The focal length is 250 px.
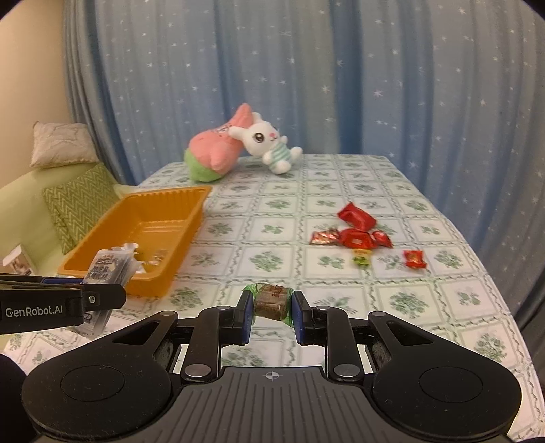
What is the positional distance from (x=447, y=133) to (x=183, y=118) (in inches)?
42.22

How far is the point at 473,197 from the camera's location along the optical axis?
2.339 feet

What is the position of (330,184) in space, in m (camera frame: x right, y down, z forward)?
(0.143, -0.124, 0.601)

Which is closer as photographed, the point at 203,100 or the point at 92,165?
the point at 203,100

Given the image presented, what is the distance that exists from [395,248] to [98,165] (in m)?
1.480

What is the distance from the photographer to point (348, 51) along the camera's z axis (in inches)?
26.45

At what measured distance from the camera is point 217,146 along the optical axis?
60.7 cm

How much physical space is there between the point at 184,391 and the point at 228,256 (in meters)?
0.366

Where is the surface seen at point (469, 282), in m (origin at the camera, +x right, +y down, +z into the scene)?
(0.302, 0.071, 0.298)

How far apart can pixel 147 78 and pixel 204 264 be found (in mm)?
1092

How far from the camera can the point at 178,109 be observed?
3.224 feet

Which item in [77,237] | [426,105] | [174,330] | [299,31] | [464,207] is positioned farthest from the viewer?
[77,237]

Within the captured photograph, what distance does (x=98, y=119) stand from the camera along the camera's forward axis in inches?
44.43

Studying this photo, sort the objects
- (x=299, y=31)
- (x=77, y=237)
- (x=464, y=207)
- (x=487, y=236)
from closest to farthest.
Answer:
(x=299, y=31), (x=464, y=207), (x=487, y=236), (x=77, y=237)

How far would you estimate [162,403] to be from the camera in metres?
0.043

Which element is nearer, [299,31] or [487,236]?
[299,31]

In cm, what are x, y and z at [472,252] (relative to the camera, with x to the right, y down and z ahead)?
(35.9, 2.9, 35.1)

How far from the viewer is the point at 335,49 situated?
2.034 ft

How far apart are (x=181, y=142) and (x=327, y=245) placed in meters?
0.960

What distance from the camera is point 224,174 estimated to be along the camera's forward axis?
671mm

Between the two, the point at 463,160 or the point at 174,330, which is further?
the point at 463,160

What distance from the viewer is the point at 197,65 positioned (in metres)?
0.851

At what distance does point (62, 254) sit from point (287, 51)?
1402 mm
